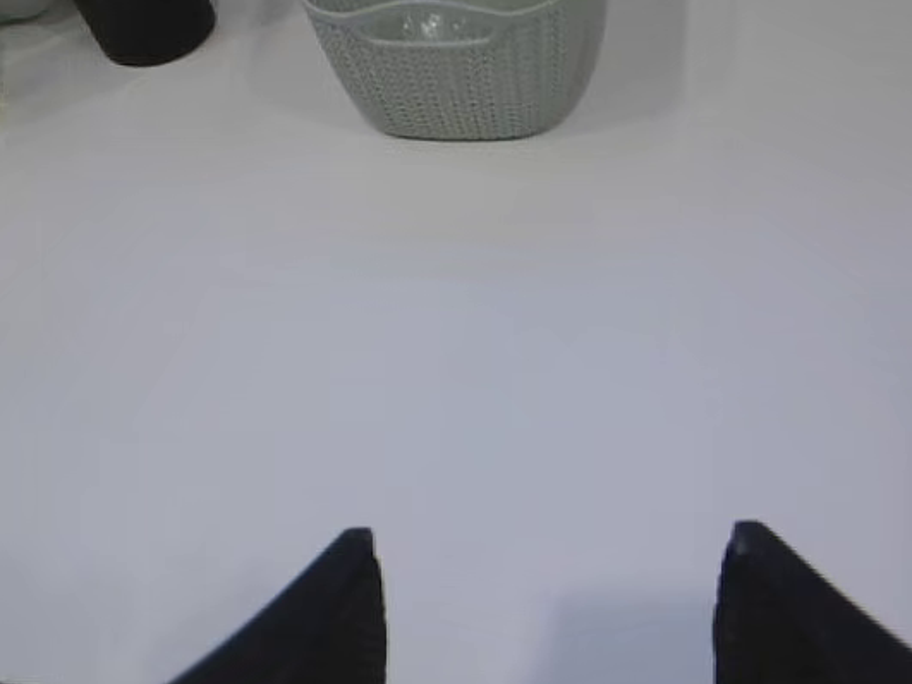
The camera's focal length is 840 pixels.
In the end effector's own frame, reaching the basket at (456, 69) takes a move of 4.0 cm to the left, 3.3 cm up and 37.4 cm forward.
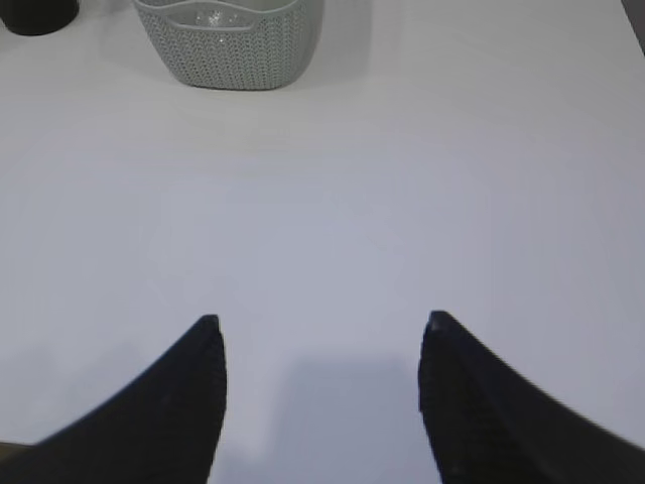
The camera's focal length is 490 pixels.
In the end effector's own frame, reaching the basket at (230, 40) takes a move of 6.8 cm to the left, 3.9 cm up and 34.3 cm forward.
